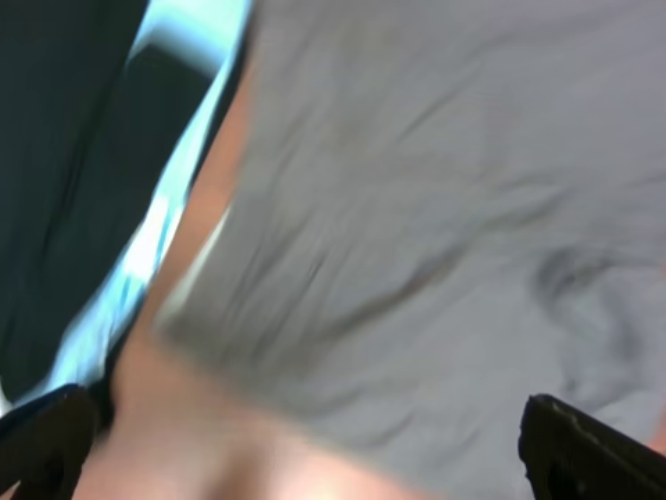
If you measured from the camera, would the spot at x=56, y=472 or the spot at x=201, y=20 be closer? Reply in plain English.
The spot at x=56, y=472 is closer.
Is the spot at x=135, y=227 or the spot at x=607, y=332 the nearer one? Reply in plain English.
It looks like the spot at x=135, y=227 is nearer.
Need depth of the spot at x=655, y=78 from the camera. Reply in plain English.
That's 51 cm.
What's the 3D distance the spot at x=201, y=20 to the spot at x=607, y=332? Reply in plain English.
Straight line: 53 cm.
